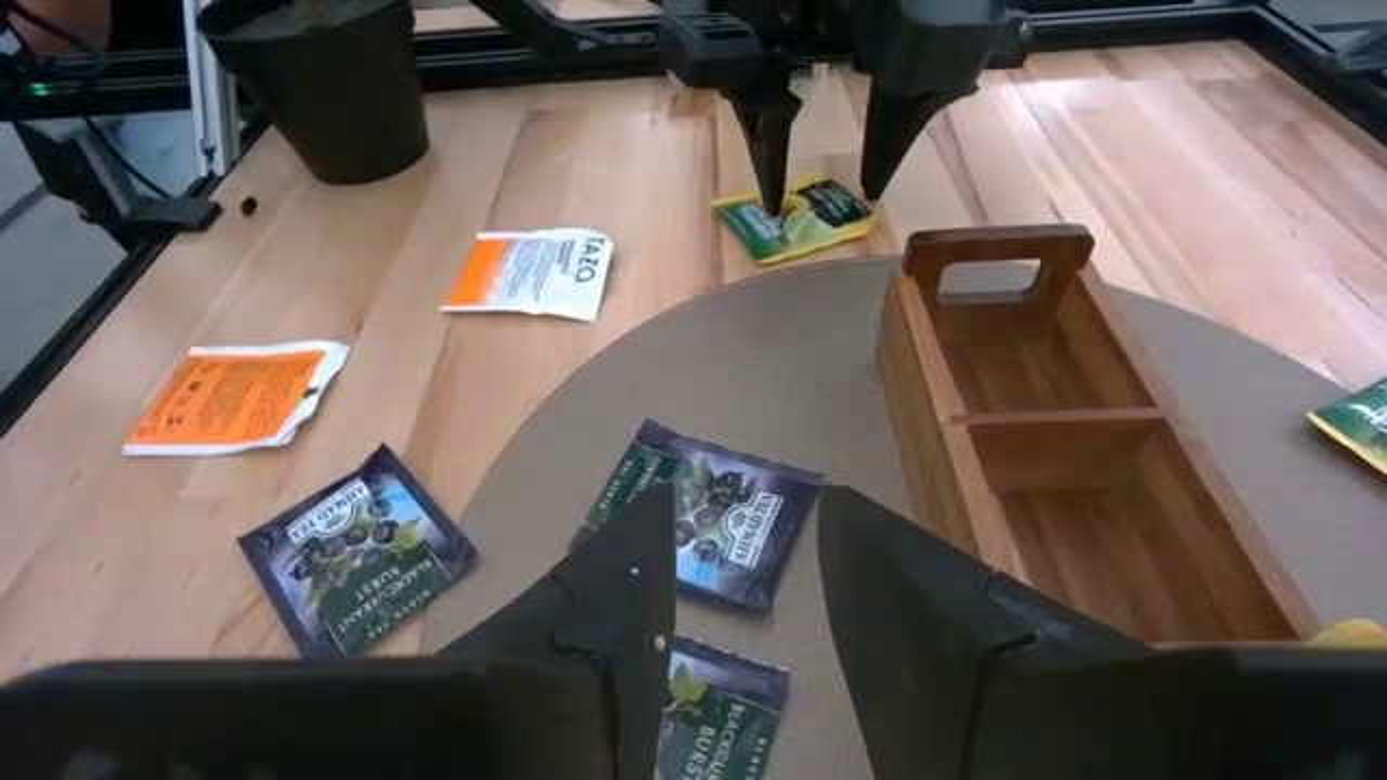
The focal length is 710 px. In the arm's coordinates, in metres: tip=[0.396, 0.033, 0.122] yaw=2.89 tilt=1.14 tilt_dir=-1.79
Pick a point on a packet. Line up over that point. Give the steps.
Packet: pixel (796, 217)
Spot straight below the gripper: (759, 777)
Error right in the image ≈ 0.037 m
Error up in the image ≈ 0.276 m
Image right, in the arm's axes = (cos(yaw), sin(yaw)) = (cos(2.89), sin(2.89)) = (-0.969, 0.249)
Image up, in the arm's axes = (-sin(yaw), cos(yaw)) = (-0.249, -0.969)
Move = error right × image right + error up × image up = 0.037 × (-0.969, 0.249) + 0.276 × (-0.249, -0.969) = (-0.105, -0.258) m
Target = tip + move = (0.396, 0.033) + (-0.105, -0.258) = (0.291, -0.225) m
Length of the move = √((-0.105)² + (-0.258)²) = 0.279 m
Lined up before moving (within 0.02 m)? 0.279 ≥ 0.02, so no
